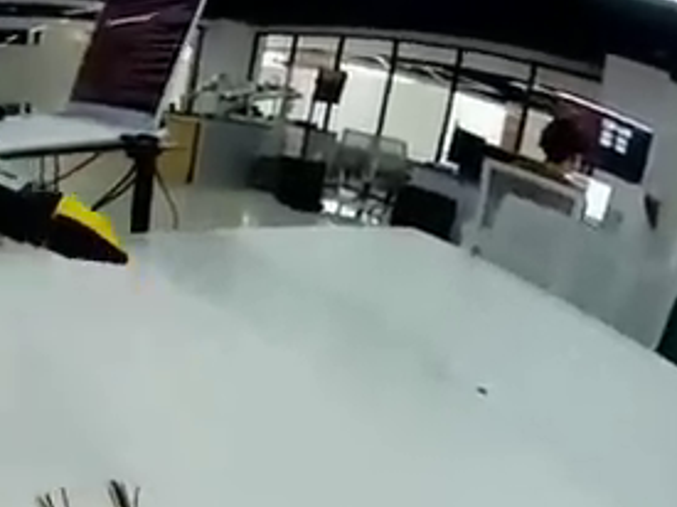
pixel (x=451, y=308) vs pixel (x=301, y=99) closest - pixel (x=451, y=308)
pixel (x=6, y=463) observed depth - 23.3 cm
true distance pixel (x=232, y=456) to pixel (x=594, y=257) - 97.1 cm
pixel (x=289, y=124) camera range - 573.7 cm
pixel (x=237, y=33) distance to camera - 619.7 cm
